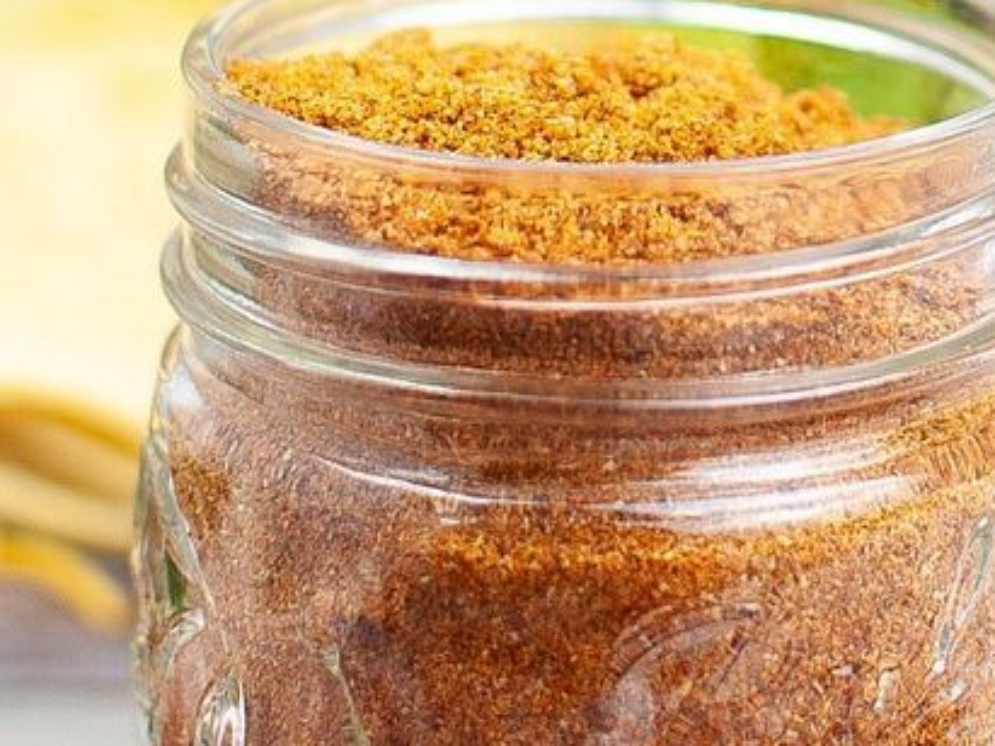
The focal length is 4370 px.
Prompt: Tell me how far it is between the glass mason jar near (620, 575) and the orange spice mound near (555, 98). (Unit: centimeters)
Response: 4.6

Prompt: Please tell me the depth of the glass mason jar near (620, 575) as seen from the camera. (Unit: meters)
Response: 0.322

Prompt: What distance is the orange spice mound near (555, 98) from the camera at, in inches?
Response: 13.8

